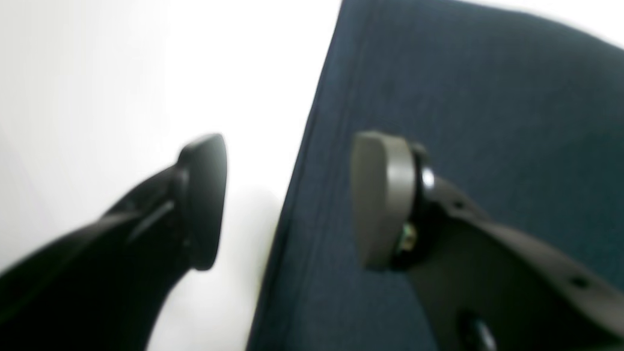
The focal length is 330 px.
Pixel (30, 35) lies at roughly 7.1 in from the camera.
Relative to the camera, pixel (223, 46) sits at a depth of 7.3 in.
Pixel (177, 311) appears at a camera distance of 7.6 in.
From the viewpoint of this photo, pixel (167, 94) is 7.3 in away.
The direct distance between pixel (172, 338) and pixel (177, 311) works out to 0.7 in.
Relative to the camera, pixel (520, 189) sits at a depth of 7.6 in.
The depth at pixel (149, 49) is 7.2 in.
